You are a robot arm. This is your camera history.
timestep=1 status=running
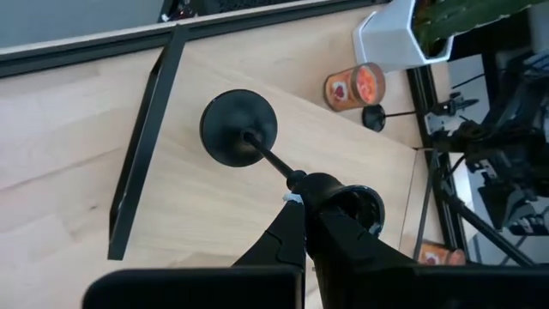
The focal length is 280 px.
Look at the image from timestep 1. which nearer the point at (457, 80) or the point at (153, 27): the point at (153, 27)
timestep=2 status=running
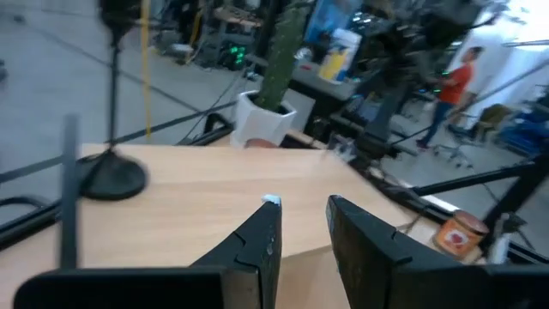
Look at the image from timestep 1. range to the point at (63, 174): 34.2 centimeters
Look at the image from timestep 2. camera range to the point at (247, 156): 40.0 centimeters
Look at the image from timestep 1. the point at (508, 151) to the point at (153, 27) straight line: 67.1 centimeters
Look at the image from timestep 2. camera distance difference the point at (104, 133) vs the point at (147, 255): 186.4 centimeters
